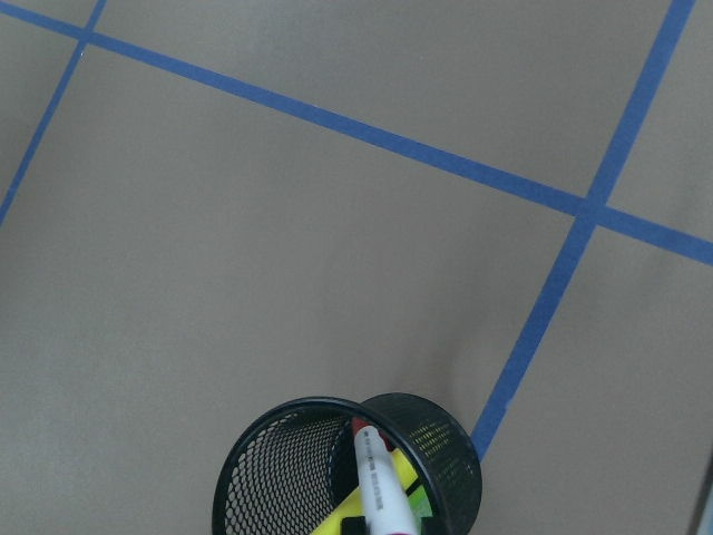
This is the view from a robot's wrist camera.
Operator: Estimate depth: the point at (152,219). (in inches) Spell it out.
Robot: Fourteen inches.
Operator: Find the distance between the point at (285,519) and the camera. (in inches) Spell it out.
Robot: Nine inches.
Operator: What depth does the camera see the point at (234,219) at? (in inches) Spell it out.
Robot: Thirteen inches.
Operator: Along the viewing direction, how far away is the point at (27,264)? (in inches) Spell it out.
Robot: Fifteen inches.
